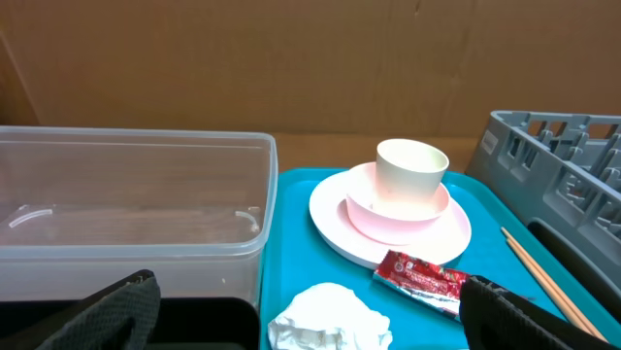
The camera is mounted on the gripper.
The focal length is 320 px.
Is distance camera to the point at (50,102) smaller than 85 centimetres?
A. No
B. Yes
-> B.
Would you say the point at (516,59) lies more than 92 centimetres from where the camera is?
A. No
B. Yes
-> A.
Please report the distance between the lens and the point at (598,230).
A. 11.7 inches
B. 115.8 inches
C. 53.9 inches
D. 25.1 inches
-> A.
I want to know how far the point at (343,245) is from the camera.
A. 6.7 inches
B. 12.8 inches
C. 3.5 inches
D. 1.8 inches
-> B.
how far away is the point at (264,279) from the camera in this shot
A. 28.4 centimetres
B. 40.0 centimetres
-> A.
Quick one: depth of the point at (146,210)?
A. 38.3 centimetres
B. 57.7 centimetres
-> A.
